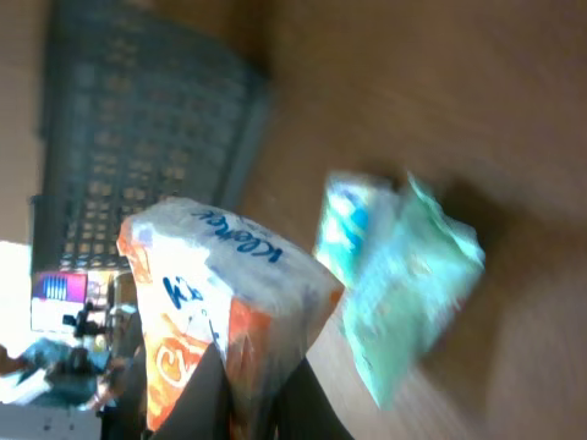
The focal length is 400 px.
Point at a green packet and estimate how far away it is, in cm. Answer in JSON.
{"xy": [423, 268], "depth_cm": 21.1}
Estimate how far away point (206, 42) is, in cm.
54.4
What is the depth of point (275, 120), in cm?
52.7
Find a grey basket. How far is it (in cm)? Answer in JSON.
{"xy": [154, 108], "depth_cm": 50.1}
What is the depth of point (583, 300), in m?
0.172
